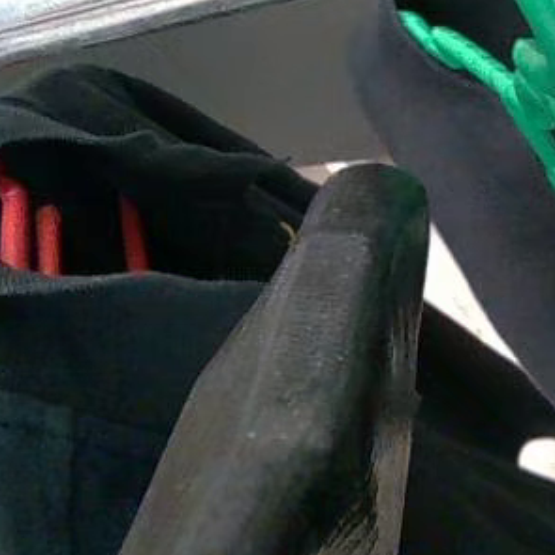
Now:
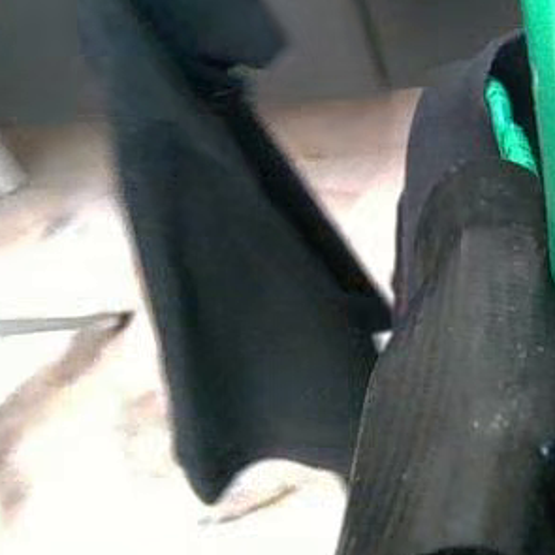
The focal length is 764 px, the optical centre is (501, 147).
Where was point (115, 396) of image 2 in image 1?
hidden
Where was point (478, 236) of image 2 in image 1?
on the gripper
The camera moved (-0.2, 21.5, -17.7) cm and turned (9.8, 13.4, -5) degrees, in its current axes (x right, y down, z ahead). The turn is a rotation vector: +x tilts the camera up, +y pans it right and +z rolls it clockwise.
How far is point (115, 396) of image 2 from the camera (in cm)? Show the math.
In image 1: hidden, so can't triangulate
Depth by eye ≈ 99.7 cm
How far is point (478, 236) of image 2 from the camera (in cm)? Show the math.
In image 1: it moves with the camera, so can't triangulate
Depth by eye ≈ 7.0 cm
